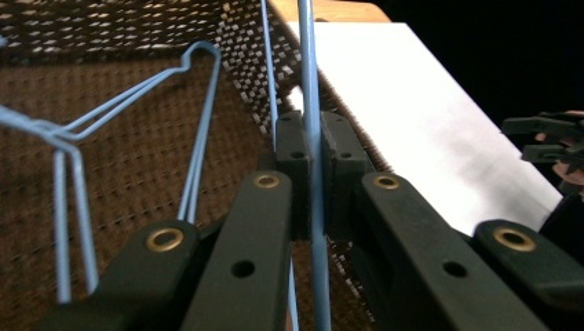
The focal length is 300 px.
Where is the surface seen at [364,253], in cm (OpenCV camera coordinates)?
(2.1, 2.4, 8.3)

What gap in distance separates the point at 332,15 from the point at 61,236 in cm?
61.3

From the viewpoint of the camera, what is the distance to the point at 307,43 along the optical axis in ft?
0.369

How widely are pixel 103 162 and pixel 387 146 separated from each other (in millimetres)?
352

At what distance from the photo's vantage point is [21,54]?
0.867 feet

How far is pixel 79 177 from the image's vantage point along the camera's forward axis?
0.237 metres

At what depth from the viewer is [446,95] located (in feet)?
1.999

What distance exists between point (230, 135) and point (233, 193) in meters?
0.069

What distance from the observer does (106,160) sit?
0.830ft

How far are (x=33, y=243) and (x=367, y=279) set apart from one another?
234 millimetres

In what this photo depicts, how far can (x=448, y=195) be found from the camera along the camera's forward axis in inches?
17.10

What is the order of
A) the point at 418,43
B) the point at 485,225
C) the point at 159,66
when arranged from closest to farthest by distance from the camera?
the point at 485,225
the point at 159,66
the point at 418,43

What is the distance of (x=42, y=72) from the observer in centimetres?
26.9

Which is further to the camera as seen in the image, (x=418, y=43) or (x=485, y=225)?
(x=418, y=43)

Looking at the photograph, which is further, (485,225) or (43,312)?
(43,312)

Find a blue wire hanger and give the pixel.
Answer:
(307, 104)

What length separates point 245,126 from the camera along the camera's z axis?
336 mm

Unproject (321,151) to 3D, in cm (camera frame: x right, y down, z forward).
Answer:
(1.1, -0.5, 10.3)
